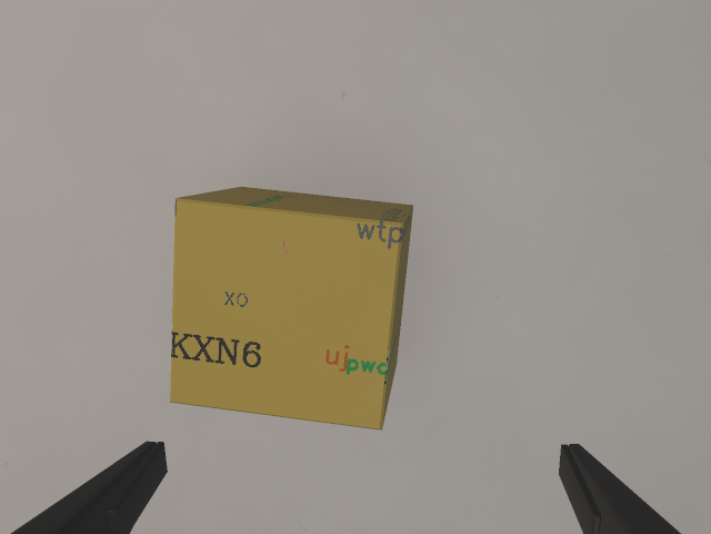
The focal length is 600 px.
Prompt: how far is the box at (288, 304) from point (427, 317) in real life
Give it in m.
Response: 0.08 m

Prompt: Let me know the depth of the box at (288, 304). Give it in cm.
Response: 18 cm

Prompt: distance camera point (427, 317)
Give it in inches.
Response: 10 in

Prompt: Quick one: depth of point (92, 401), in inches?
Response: 11 in

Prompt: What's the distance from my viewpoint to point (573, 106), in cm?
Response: 22 cm

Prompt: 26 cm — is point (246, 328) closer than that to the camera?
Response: yes

